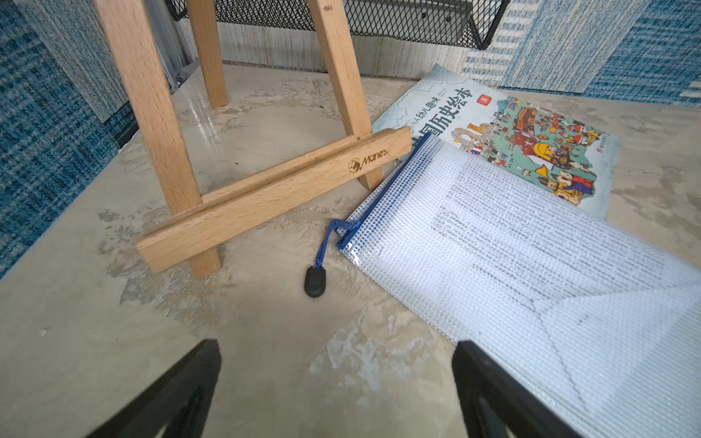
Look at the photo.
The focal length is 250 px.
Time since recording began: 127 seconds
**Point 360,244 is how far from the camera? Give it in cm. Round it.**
Point 360,244 is at a depth of 18 cm.

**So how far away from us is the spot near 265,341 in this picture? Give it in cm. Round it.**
The camera sees the spot near 265,341 at a depth of 15 cm.

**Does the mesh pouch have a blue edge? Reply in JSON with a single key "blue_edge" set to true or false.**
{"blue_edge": true}

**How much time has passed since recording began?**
127 seconds

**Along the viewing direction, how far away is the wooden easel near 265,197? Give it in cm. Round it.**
In camera coordinates, the wooden easel near 265,197 has a depth of 14 cm.

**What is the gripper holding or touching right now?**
Nothing

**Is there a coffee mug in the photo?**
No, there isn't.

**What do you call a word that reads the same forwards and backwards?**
A palindrome

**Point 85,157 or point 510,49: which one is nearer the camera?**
Of point 85,157 and point 510,49, nearest the camera position is point 85,157.

